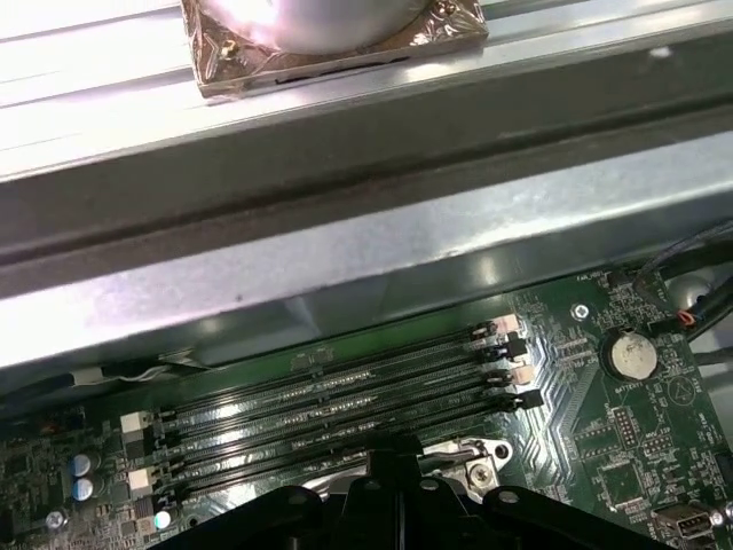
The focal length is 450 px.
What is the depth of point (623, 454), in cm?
19.1
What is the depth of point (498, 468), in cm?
18.7
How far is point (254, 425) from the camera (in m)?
0.19
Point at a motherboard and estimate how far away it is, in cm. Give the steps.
Position in the image: (556, 369)
Edge pixels: (53, 410), (712, 409)
Span in pixels = √((712 − 53)² + (410 − 409)²) = 659 px
Physical span ≈ 28.0 cm
Depth = focal length × physical span / span in pixels = 450 × 28.0 / 659 = 19.1 cm
